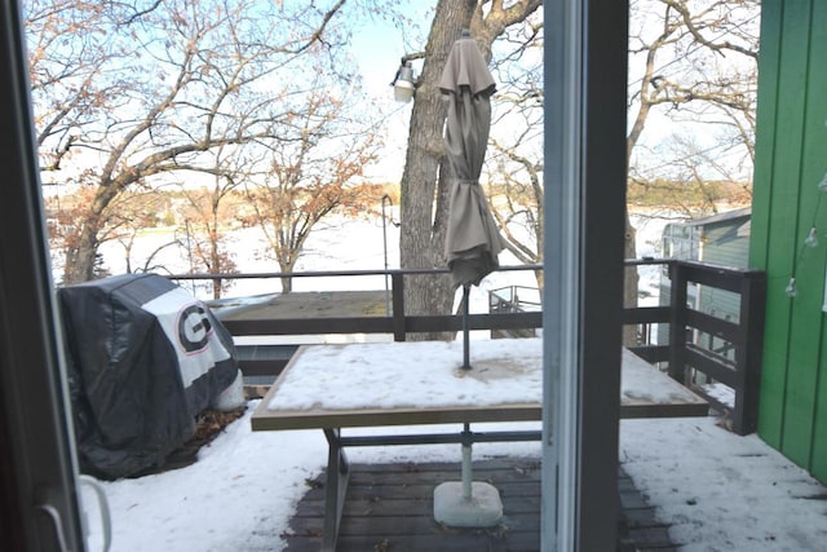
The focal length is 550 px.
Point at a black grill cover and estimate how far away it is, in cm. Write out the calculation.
Position in the image: (138, 370)
Edge pixels: (125, 476), (151, 274)
Apparent size = √((151 − 125)² + (476 − 274)²) = 204 px
Physical size ≈ 128.0 cm
Distance from the camera = focal length × physical size / apparent size = 550 × 128.0 / 204 = 345.1 cm
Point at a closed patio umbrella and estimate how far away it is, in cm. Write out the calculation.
Position in the image: (469, 244)
Edge pixels: (465, 31), (469, 524)
Apparent size = √((469 − 465)² + (524 − 31)²) = 493 px
Physical size ≈ 256.7 cm
Distance from the camera = focal length × physical size / apparent size = 550 × 256.7 / 493 = 286.4 cm
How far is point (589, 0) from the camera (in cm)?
127.8
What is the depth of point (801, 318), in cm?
284.5
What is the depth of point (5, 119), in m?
1.204
